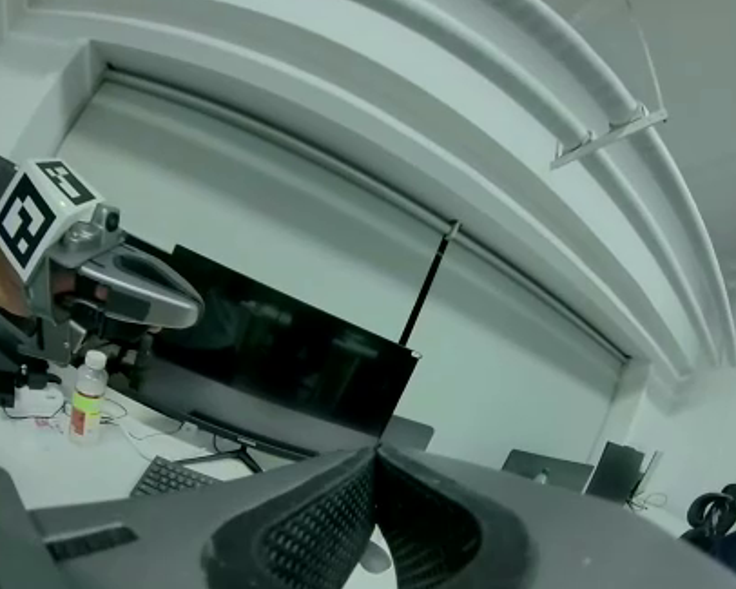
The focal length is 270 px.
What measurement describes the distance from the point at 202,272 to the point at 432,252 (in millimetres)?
868

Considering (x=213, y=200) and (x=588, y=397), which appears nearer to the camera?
(x=213, y=200)

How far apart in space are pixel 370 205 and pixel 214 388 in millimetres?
836

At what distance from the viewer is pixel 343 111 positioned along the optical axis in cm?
82.7

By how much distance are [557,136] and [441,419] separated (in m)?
1.19

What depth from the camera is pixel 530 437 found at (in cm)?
126.4

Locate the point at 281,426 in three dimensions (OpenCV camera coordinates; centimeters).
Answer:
(-20.3, 30.5, 58.3)

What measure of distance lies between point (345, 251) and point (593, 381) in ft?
5.74

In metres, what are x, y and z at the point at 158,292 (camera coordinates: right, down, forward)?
(-0.167, -0.003, 0.190)

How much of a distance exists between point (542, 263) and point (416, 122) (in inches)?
31.05

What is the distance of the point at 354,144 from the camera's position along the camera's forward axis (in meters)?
0.90

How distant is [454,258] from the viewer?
3.785 ft

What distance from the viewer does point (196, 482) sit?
0.45 metres

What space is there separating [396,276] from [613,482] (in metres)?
1.25

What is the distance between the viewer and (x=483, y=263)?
1.19 metres

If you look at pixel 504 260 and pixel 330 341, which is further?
pixel 504 260

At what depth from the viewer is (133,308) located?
17.7cm

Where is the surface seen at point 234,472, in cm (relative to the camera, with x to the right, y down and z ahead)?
(-33.2, 43.1, 56.3)

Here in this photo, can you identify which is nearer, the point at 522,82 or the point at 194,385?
the point at 194,385

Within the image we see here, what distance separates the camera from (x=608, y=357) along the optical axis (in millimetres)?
1449

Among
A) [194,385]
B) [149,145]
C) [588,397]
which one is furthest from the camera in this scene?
[588,397]

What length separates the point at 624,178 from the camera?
2.296 ft

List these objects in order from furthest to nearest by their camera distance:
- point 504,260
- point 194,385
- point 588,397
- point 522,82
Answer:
1. point 588,397
2. point 504,260
3. point 522,82
4. point 194,385
